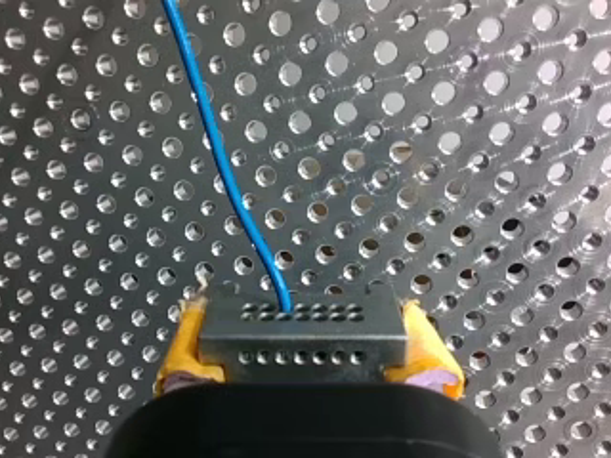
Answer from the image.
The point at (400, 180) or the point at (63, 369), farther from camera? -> the point at (63, 369)
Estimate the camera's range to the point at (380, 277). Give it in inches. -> 10 in
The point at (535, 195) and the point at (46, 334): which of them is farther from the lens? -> the point at (46, 334)
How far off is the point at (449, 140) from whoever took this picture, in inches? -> 9 in
